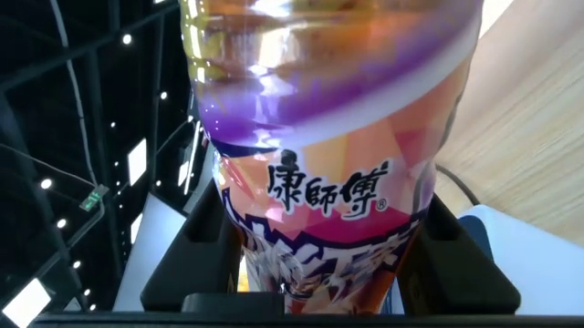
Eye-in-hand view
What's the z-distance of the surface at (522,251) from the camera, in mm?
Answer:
Around 138 mm
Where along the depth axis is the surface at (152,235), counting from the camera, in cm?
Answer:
Around 64.7 cm
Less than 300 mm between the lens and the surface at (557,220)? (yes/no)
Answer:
Yes
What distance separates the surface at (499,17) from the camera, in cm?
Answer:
Around 31.1 cm
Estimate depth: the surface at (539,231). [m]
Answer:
Around 0.150 m
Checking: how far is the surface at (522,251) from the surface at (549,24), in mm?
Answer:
Around 221 mm
